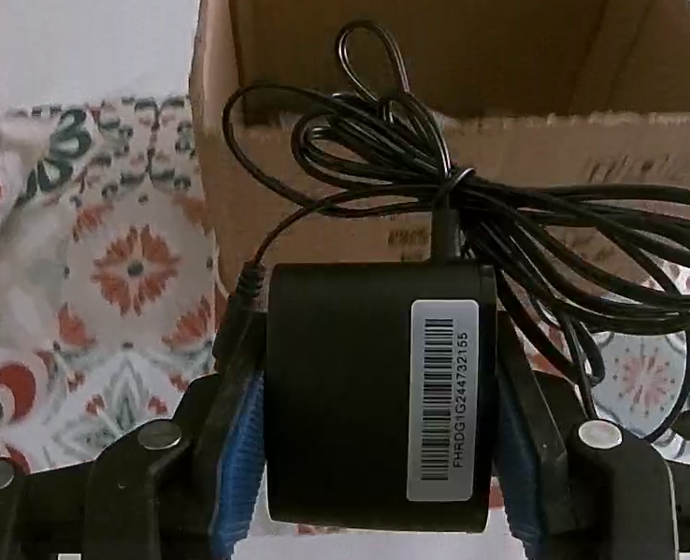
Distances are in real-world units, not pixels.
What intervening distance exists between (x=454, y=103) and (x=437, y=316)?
0.949 feet

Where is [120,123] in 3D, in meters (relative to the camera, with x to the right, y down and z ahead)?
(-0.160, -0.105, 0.373)

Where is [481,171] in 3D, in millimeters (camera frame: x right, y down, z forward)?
(48, -37, 194)

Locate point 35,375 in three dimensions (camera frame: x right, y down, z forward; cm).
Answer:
(-17.0, 5.9, 28.4)

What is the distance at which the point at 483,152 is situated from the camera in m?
0.185

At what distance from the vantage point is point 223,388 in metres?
0.098

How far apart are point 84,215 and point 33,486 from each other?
291mm

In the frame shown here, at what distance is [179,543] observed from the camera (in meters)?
0.072

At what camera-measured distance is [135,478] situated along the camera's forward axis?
0.074 m

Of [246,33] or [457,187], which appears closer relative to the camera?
[457,187]

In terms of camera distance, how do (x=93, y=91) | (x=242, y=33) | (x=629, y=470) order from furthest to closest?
1. (x=93, y=91)
2. (x=242, y=33)
3. (x=629, y=470)

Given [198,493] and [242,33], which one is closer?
[198,493]

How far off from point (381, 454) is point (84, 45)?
44.7cm

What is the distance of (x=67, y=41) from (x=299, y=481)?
0.457 m

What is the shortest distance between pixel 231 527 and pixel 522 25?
1.039 feet

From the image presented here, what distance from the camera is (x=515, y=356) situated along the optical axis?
0.331 ft

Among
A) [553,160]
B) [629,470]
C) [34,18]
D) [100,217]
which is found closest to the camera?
[629,470]

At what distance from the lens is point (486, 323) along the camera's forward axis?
0.325ft

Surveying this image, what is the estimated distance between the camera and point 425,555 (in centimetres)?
24.9

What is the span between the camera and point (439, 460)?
9.8 centimetres

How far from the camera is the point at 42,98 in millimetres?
385

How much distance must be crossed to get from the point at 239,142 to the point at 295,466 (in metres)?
0.106

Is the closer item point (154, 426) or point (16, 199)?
point (154, 426)
